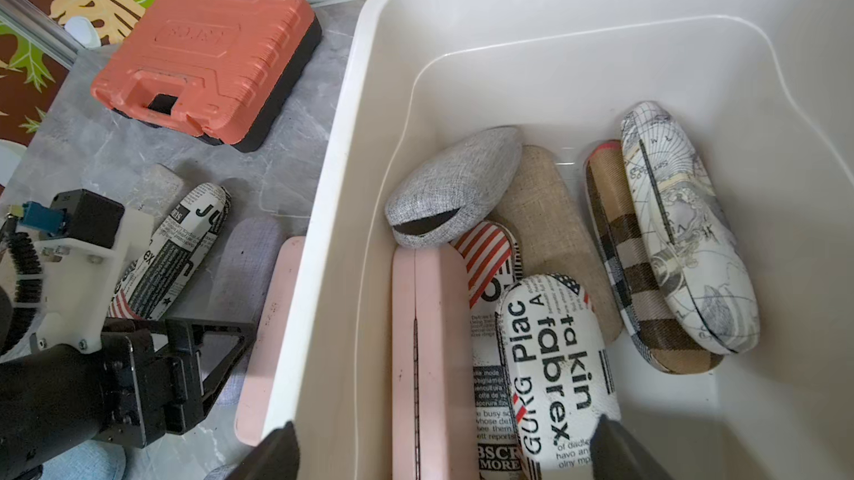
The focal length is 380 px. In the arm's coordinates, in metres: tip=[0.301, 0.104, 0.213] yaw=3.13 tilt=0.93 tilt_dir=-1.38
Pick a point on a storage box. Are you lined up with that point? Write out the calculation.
Storage box: at (596, 10)
Where the gripper would land if lowered vertically: (502, 436)
Error right in the picture ~ 0.080 m
Error up in the picture ~ 0.206 m
Picture right, in the arm's axes = (cos(yaw), sin(yaw)) = (cos(3.13), sin(3.13)) = (-1.000, 0.012)
Picture up, in the arm's axes = (-sin(yaw), cos(yaw)) = (-0.012, -1.000)
Move = error right * picture right + error up * picture up = 0.080 * (-1.000, 0.012) + 0.206 * (-0.012, -1.000) = (-0.082, -0.205) m
Goal = tip + move = (0.301, 0.104) + (-0.082, -0.205) = (0.219, -0.101) m
Distance to move = sqrt((-0.082)**2 + (-0.205)**2) = 0.221 m
Lined up (within 0.02 m)? 0.221 >= 0.02, so no
